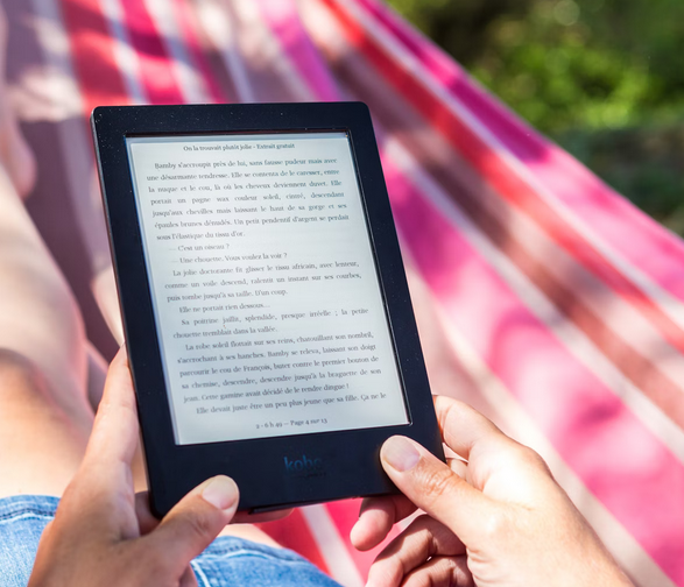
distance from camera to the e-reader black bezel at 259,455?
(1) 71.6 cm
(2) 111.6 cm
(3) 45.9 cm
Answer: (3)
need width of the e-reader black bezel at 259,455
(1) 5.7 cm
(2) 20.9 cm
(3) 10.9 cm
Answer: (3)
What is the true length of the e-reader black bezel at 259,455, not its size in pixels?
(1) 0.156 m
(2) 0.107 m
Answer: (1)
